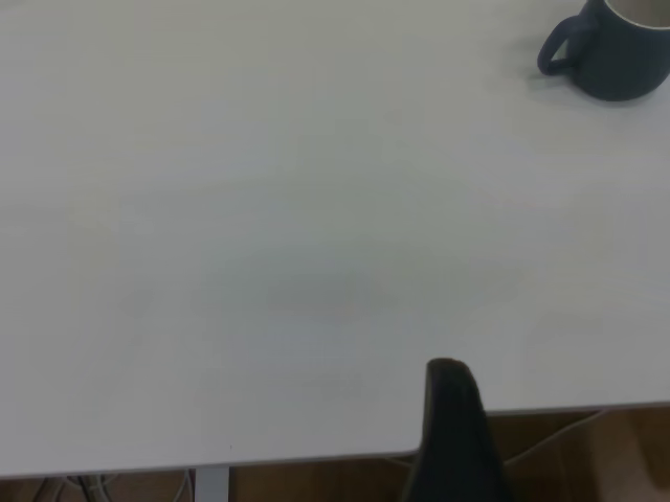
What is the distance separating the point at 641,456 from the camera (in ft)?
4.150

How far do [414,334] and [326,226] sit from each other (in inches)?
4.52

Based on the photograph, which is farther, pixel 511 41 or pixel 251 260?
pixel 511 41

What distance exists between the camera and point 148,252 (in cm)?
51.6

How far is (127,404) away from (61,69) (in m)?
0.324

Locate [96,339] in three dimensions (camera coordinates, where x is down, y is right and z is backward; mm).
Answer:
(61, -184, -485)

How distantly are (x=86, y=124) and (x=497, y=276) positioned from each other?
1.235 feet

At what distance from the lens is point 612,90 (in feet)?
1.847

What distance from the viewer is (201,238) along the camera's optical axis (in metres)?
0.521

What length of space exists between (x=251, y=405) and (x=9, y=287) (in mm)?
214

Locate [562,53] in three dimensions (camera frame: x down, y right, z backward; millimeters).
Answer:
(-185, 199, -583)

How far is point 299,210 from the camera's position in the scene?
0.532 m

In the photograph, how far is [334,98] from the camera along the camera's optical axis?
580mm

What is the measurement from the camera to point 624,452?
126.7 centimetres

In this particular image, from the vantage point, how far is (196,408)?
464mm

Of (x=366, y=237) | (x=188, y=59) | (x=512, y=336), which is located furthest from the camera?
(x=188, y=59)

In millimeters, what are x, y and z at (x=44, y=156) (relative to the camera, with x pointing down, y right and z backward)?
(-88, -254, -554)

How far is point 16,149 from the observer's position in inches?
21.93

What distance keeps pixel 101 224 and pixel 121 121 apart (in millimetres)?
102

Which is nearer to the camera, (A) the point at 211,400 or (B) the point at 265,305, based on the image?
(A) the point at 211,400

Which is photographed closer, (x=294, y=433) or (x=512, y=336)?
(x=294, y=433)

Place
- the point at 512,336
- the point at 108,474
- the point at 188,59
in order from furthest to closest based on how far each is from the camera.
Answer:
the point at 188,59
the point at 512,336
the point at 108,474

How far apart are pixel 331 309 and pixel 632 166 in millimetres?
286
